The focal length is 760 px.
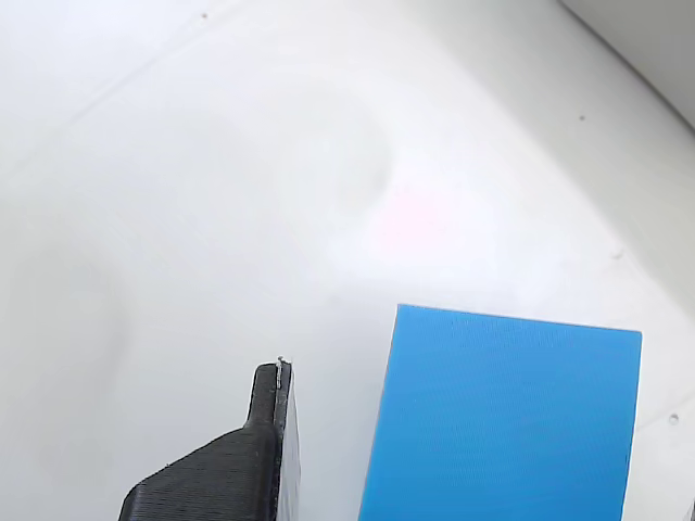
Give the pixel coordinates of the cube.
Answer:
[505, 418]

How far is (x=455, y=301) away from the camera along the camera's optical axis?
19.9cm

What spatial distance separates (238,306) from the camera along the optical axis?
204 millimetres

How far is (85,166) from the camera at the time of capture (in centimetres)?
22.8

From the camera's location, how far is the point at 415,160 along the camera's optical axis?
0.718 ft

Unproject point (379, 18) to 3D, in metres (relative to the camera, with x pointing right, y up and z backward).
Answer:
(0.004, 0.084, -0.244)

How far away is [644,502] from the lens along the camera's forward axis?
17.1 cm

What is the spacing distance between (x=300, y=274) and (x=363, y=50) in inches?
3.22

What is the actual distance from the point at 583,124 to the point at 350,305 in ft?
0.303

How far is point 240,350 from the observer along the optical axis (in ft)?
0.650

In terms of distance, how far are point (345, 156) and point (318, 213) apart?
0.020 metres

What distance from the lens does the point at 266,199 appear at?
21.7 centimetres

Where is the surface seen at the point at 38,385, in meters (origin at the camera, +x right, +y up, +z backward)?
(-0.097, -0.036, -0.197)

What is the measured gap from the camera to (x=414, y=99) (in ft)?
0.750

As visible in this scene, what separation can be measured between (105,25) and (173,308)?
0.410 ft
